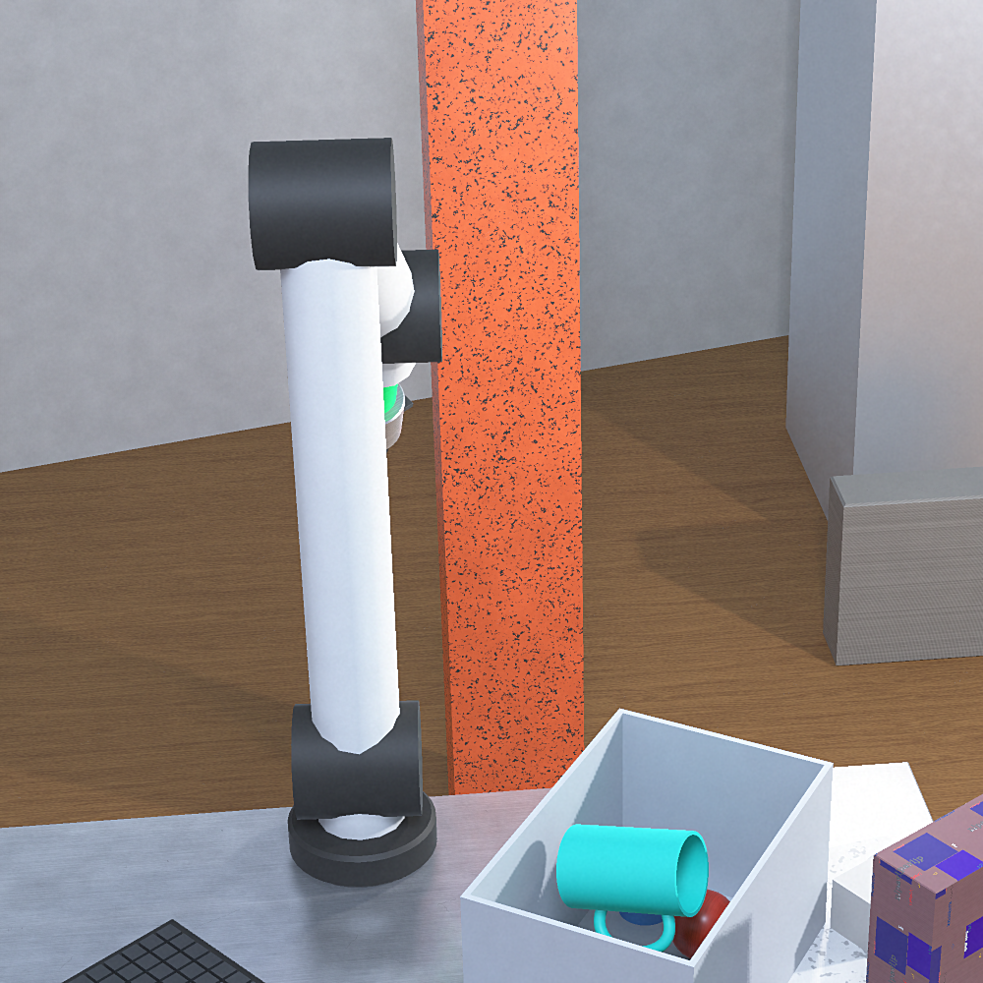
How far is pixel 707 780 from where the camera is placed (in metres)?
2.109

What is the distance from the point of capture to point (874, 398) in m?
4.059

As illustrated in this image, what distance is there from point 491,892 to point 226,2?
108.84 inches

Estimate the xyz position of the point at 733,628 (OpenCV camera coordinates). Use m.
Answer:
(0.408, 0.231, 4.046)

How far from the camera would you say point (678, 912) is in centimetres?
193.7

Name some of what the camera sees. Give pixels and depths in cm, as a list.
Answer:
- mug [633, 874]: 193.9 cm

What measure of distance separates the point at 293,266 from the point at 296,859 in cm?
58.4

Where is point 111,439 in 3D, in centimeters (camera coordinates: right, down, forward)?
(-74.0, -10.1, 467.7)

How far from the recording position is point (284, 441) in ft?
15.463

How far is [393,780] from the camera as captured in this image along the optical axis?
7.058 ft

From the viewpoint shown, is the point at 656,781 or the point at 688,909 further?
the point at 656,781

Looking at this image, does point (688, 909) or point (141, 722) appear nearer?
point (688, 909)

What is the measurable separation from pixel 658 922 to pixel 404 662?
188.1cm

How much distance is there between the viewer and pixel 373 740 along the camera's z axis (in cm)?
214.9

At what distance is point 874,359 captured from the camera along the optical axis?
402.4 cm

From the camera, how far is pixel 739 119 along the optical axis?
15.852 feet

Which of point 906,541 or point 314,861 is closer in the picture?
point 314,861

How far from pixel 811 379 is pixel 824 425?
0.405 ft
